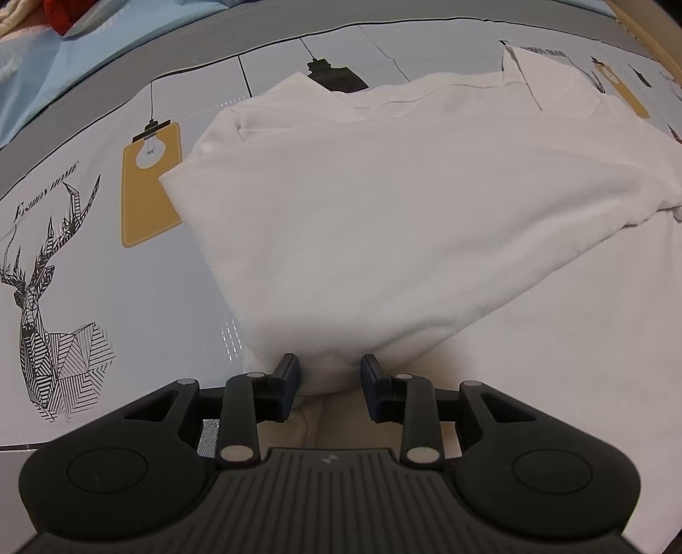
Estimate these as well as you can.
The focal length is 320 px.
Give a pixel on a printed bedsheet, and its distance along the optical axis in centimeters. column 107, row 264, 19.5 centimetres
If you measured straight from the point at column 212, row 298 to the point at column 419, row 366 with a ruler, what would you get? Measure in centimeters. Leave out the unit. 12.6
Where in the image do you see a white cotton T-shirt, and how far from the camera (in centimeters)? column 405, row 222, 16.1 centimetres
